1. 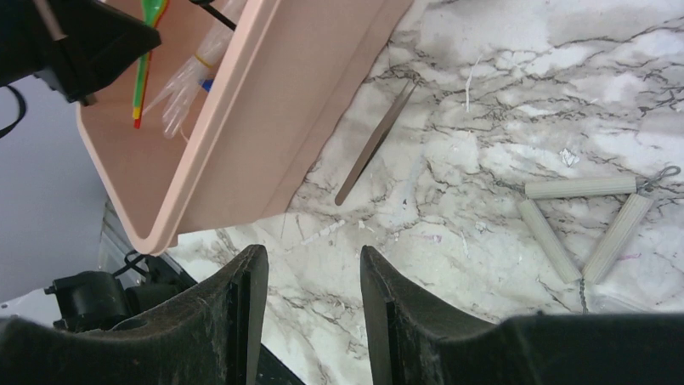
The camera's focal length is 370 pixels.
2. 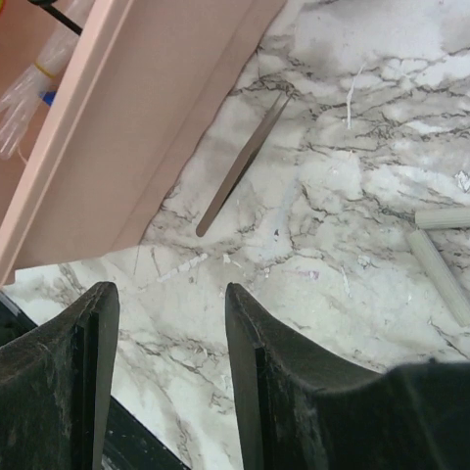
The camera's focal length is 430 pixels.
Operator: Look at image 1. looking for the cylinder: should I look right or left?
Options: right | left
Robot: right
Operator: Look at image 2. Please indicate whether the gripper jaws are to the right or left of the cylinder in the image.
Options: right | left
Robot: left
